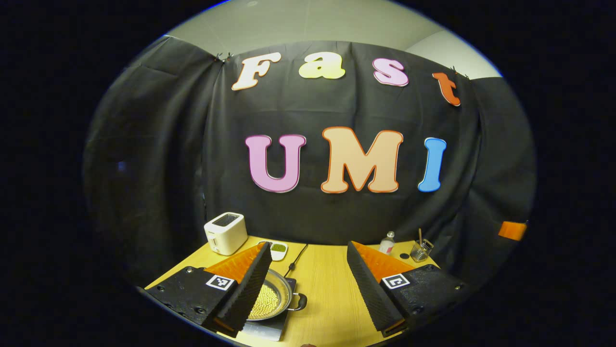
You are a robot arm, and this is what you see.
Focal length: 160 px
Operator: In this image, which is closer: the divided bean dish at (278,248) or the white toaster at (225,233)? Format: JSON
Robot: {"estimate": "white toaster"}
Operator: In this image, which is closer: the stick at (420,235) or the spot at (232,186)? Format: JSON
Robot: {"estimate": "stick at (420,235)"}
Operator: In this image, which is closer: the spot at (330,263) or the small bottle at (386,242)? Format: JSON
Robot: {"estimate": "small bottle at (386,242)"}
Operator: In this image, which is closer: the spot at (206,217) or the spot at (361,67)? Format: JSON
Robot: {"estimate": "spot at (361,67)"}
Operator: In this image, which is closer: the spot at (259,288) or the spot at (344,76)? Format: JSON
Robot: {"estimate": "spot at (259,288)"}
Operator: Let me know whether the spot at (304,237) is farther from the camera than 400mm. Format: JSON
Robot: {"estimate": true}
